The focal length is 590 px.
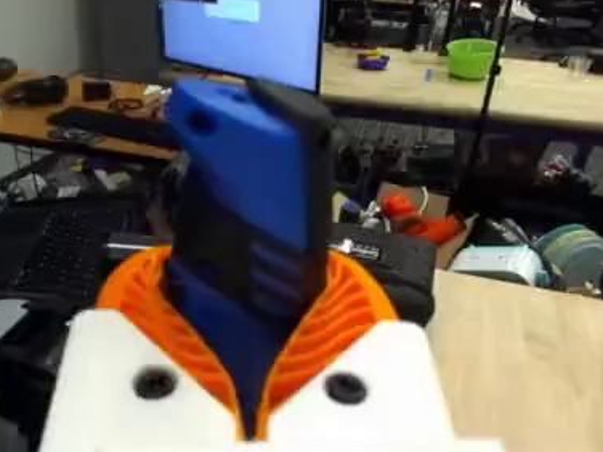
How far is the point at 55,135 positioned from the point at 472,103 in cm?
149.9

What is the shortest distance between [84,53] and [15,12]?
0.583 meters

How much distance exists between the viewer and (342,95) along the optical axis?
225.3cm

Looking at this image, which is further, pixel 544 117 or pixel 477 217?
pixel 544 117

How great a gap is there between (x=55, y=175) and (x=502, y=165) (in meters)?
2.230

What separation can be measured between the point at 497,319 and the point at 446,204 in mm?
497

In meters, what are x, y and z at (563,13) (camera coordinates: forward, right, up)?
(6.118, 2.559, 2.102)

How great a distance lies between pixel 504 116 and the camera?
2182 millimetres

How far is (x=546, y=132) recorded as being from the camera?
2176 mm

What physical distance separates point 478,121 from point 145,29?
185.7cm

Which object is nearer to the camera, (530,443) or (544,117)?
(530,443)

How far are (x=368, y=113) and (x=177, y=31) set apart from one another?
850 mm

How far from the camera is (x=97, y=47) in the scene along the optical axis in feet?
10.832

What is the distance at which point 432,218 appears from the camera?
121.8cm

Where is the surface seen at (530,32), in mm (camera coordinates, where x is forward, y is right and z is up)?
(5973, 2189, 1878)

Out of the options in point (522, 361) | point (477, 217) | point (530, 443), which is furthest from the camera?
point (477, 217)

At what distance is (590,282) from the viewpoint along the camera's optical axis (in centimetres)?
111.9

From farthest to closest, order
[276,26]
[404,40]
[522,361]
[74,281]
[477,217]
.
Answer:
[404,40] → [276,26] → [477,217] → [74,281] → [522,361]

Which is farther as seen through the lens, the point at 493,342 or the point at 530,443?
the point at 493,342

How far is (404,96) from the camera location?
7.522 feet

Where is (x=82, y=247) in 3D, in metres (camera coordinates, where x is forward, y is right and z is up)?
(0.878, -0.339, -0.034)

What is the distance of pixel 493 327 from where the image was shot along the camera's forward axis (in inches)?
30.78

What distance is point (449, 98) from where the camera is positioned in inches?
90.98
